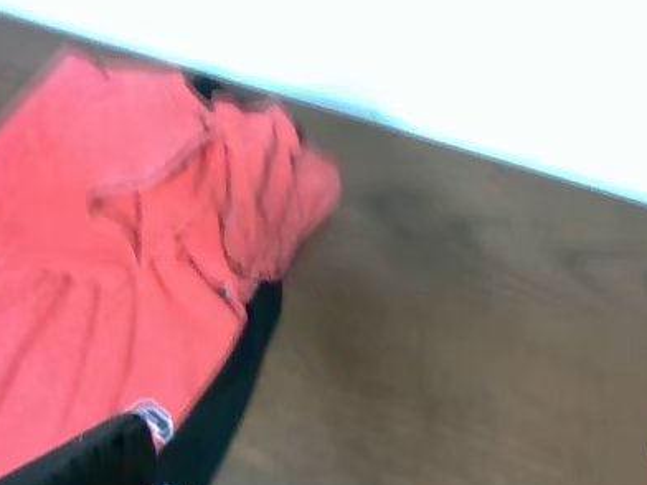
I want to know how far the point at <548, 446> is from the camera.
41.0 cm.

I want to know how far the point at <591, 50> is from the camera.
42.7 cm.

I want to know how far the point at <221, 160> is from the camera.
47.0 cm.

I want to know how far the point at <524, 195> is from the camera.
53.6 cm.

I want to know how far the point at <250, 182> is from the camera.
45.6 cm.

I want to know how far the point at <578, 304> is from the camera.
47.7 cm.

